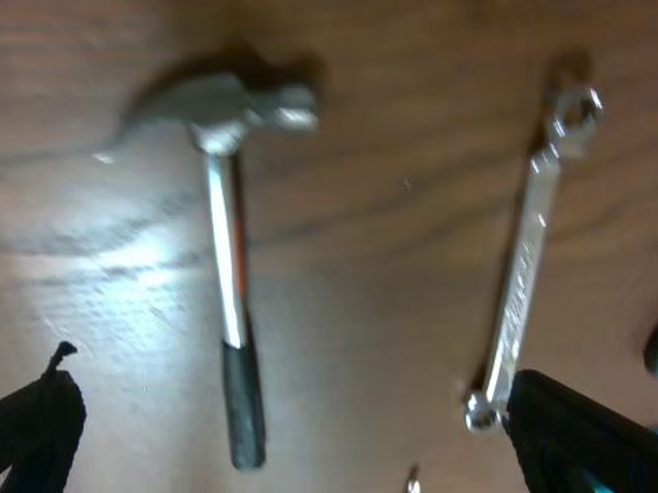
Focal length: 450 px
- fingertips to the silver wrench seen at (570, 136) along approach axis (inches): 3
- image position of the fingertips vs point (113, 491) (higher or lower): higher
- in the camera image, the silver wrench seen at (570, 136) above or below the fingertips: above
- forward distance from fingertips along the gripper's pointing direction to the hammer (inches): 3
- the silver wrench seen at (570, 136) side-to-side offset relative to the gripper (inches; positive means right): +4
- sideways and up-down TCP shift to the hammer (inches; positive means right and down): (-1, -2)
